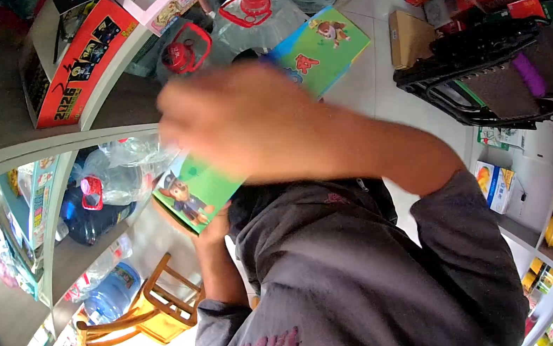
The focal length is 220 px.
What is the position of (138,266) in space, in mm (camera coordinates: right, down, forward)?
(-866, 587, 1061)

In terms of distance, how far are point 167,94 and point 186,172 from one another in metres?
0.085

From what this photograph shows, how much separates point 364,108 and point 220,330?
1075mm

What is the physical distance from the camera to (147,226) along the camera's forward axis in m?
1.021

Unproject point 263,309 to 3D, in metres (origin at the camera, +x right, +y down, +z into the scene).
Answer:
(-0.020, 0.201, 0.273)

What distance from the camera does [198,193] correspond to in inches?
8.24

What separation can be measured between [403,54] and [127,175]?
1255 mm

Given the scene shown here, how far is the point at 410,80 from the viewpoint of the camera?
2.533 feet

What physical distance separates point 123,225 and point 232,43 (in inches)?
38.35

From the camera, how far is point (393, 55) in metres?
0.817

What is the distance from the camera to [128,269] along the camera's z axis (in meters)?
1.021

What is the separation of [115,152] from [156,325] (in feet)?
2.936

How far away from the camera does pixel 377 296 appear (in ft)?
0.633

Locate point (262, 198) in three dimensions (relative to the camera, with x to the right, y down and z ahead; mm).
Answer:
(-28, 53, 444)

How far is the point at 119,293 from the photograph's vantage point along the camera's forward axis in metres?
0.888

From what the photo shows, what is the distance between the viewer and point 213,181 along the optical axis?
0.688 ft

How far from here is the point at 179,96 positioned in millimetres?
143
